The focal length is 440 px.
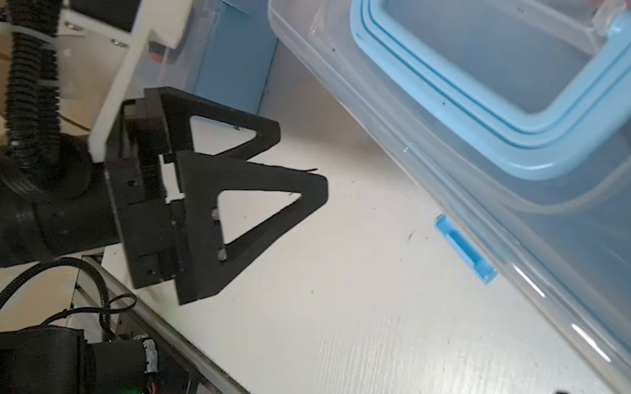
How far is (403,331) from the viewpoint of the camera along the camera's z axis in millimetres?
289

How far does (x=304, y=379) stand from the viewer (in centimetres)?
35.2

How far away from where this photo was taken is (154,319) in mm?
557

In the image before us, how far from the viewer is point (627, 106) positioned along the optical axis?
9.5 centimetres

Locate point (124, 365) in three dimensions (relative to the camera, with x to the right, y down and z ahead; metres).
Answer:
(-0.195, 0.164, 0.509)

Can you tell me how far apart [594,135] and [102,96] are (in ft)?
0.77

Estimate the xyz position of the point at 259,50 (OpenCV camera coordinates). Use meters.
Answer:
(-0.051, -0.135, 0.439)

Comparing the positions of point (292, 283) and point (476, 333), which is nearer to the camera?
point (476, 333)

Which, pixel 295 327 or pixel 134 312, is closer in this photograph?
pixel 295 327

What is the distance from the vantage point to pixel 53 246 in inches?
9.88

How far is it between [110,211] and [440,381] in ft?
0.68

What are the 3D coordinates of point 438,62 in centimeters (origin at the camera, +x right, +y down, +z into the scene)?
(4.3, -4.3, 14.3)

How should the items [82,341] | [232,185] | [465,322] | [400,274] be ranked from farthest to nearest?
[82,341], [400,274], [465,322], [232,185]

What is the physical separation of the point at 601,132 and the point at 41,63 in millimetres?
238

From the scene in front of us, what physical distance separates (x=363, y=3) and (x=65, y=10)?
0.15 meters

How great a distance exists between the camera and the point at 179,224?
0.23 metres

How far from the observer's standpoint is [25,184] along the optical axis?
0.23 meters

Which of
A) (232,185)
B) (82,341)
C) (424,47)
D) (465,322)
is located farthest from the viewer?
(82,341)

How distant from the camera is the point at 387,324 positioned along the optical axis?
0.30 metres

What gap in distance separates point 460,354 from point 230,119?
19.7cm

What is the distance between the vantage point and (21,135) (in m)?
0.22

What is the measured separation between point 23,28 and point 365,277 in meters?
0.23
